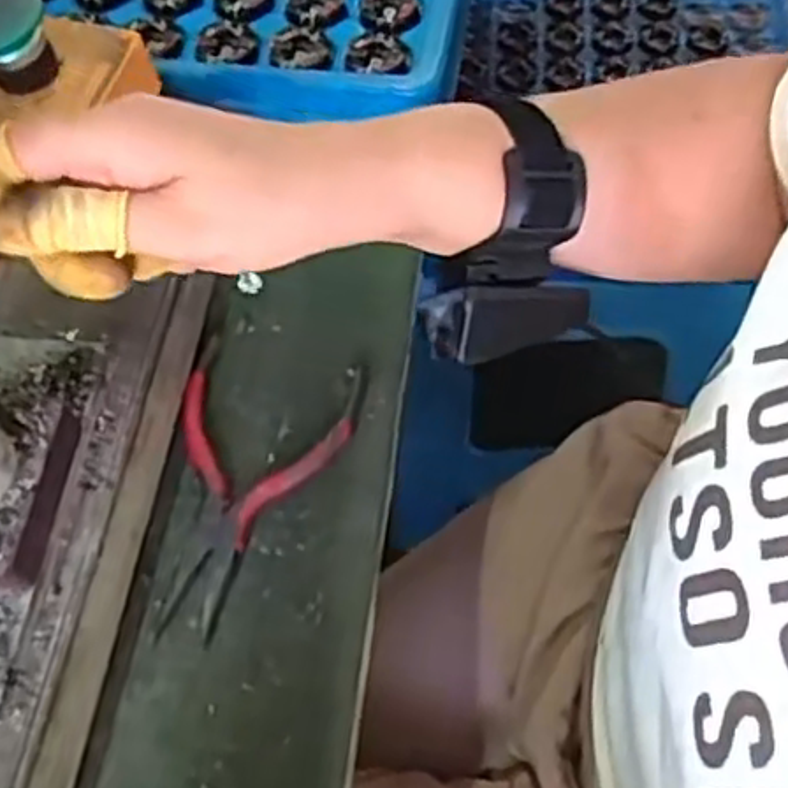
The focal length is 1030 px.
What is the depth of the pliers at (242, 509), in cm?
40.1
